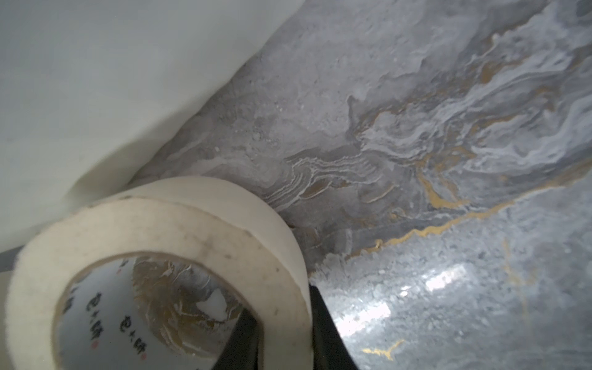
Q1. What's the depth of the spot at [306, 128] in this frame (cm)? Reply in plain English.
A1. The spot at [306, 128] is at a depth of 10.2 cm.

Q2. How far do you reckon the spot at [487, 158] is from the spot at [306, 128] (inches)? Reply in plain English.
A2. A straight line from the spot at [487, 158] to the spot at [306, 128] would be 3.1 in long.

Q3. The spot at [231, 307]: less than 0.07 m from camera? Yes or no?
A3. No.

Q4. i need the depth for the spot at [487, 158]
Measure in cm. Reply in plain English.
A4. Seen from the camera, the spot at [487, 158] lies at a depth of 8.8 cm.

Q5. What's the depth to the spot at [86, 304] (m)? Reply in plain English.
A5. Looking through the camera, the spot at [86, 304] is about 0.082 m away.

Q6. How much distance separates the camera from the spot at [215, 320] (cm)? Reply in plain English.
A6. Looking through the camera, the spot at [215, 320] is about 12.4 cm away.

